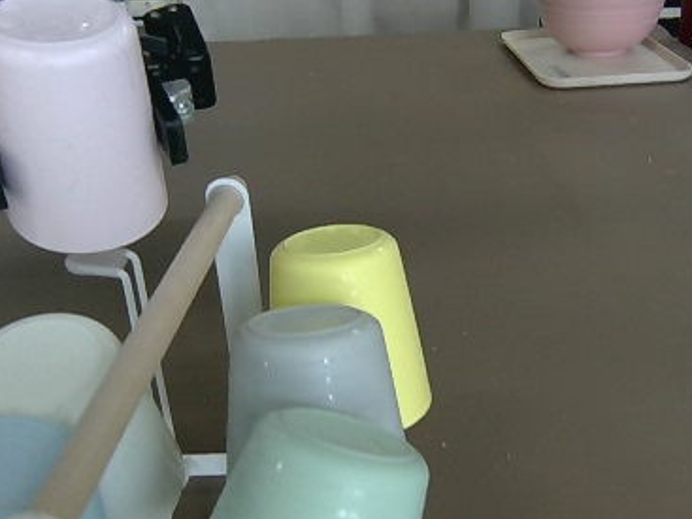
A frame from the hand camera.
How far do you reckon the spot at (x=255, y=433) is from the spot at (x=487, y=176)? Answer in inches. Estimated: 25.4 in.
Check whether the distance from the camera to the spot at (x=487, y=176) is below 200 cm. Yep
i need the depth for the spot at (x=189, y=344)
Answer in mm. 636 mm or so.
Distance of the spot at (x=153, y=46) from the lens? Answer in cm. Close to 43.2 cm.
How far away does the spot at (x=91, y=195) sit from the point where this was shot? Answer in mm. About 390 mm from the camera.
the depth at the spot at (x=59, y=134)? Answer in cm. About 37.3 cm.
